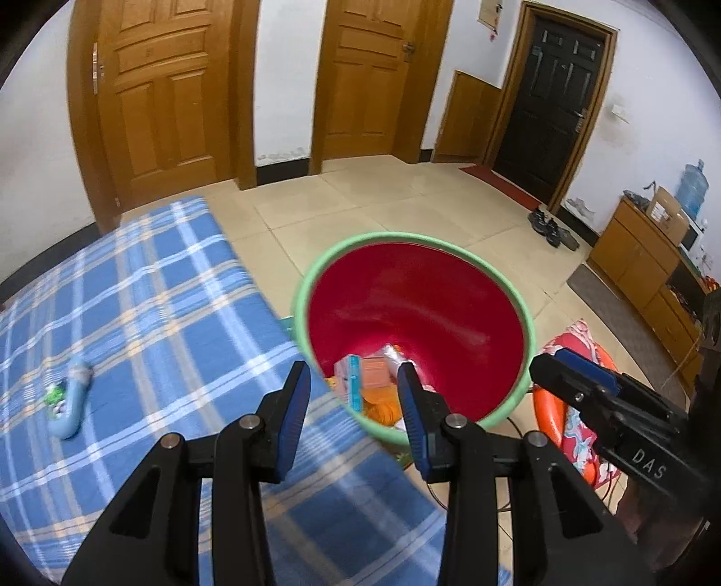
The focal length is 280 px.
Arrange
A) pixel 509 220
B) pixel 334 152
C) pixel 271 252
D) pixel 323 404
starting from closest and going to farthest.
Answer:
pixel 323 404 < pixel 271 252 < pixel 509 220 < pixel 334 152

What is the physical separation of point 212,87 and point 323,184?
3.055 feet

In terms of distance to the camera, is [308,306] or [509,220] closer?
[308,306]

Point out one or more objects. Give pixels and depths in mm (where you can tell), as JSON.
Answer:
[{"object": "blue plaid cloth", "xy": [158, 293], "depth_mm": 202}, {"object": "wooden cabinet", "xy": [640, 257]}]

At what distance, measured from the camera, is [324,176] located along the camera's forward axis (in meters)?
1.659

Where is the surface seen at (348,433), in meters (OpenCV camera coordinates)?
(-0.005, 0.083, 0.155)

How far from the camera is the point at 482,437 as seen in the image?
6.8 cm

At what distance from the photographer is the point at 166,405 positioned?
0.145m

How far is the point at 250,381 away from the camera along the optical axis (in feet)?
0.554

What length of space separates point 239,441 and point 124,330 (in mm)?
197

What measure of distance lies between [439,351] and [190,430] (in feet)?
1.284

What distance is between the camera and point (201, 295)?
20.8 cm

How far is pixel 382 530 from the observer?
116 millimetres

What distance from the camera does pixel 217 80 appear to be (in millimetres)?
1020

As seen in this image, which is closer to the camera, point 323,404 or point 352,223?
point 323,404

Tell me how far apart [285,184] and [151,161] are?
0.865 meters

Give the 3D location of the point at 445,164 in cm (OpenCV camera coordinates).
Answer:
(80.1, -121.8, 222.1)

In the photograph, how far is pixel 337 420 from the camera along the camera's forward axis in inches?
6.32
